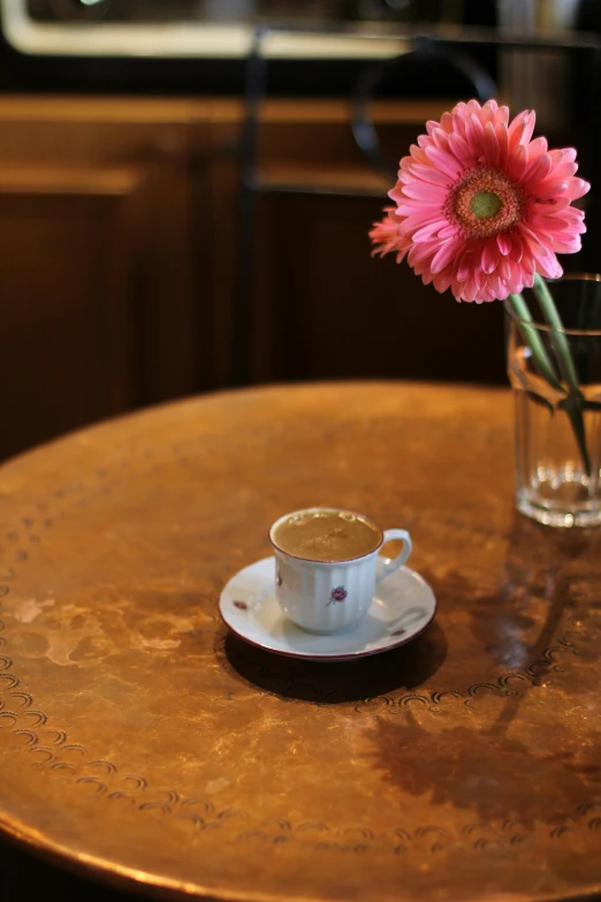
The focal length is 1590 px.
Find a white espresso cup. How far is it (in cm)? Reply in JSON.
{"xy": [332, 577], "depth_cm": 88.6}
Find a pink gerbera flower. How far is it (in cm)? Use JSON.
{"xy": [482, 204], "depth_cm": 86.8}
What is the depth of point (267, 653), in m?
0.900
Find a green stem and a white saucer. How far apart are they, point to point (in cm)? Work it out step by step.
Green stem: pixel (564, 368), depth ≈ 101.3 cm
White saucer: pixel (288, 638), depth ≈ 89.8 cm
Gap in the image plane ≈ 23.7 cm
Depth gap = 101.3 − 89.8 = 11.5 cm
Distance = √(gap in the image plane² + depth gap²) = √(23.7² + 11.5²) = 26.3 cm
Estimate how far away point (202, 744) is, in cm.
82.0
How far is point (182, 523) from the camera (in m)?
1.047
